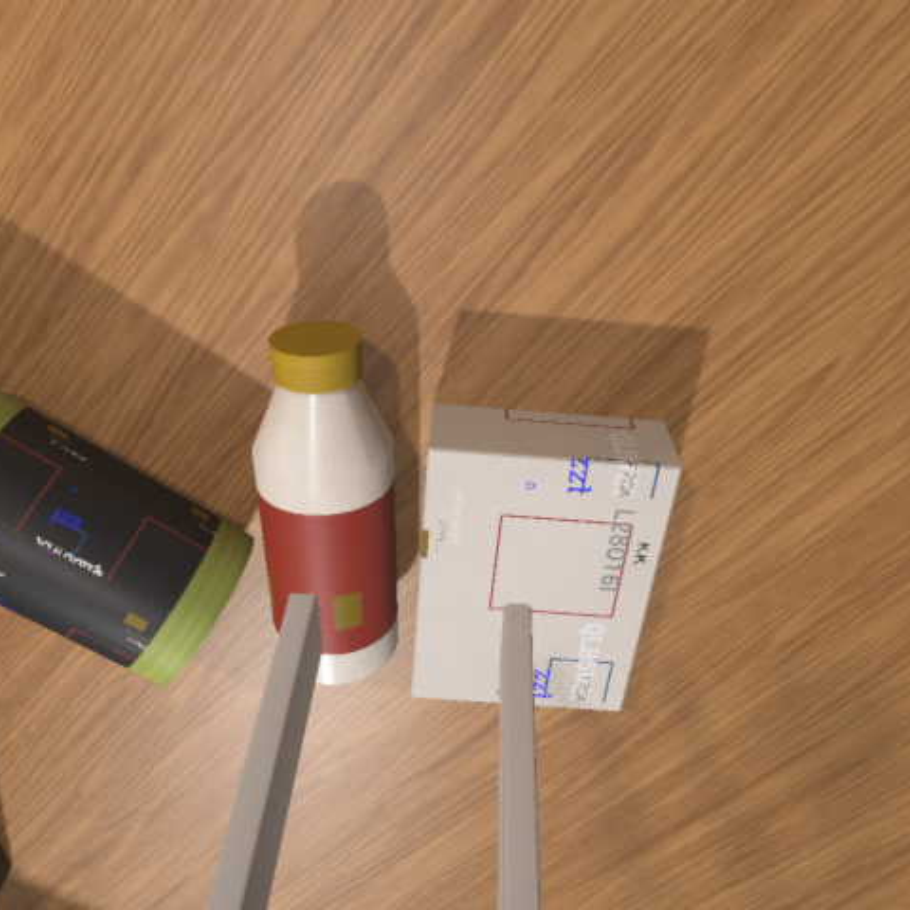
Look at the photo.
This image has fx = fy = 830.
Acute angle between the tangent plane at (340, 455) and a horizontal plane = 34°
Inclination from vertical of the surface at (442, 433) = 0°
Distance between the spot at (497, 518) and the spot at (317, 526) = 63 millimetres
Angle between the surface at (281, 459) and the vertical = 53°
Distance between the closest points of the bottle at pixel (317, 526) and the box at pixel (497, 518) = 7 millimetres
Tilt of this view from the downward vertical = 31°
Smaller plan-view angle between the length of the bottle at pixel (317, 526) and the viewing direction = 1°
